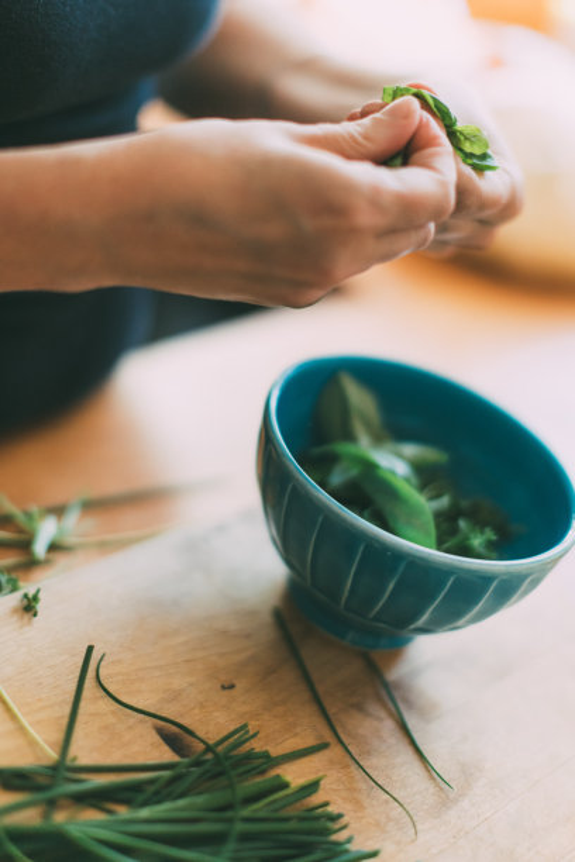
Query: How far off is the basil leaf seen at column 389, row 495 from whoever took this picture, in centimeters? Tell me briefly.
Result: The depth is 48.1 centimetres.
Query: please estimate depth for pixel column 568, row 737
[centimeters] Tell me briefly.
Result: It's roughly 50.5 centimetres from the lens.
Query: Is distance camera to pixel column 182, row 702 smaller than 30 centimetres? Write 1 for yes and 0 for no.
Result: 0
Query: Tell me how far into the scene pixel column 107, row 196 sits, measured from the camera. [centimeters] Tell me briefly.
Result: I'd say 43.2 centimetres.
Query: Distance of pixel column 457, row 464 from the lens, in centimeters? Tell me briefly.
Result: Looks like 55.7 centimetres.
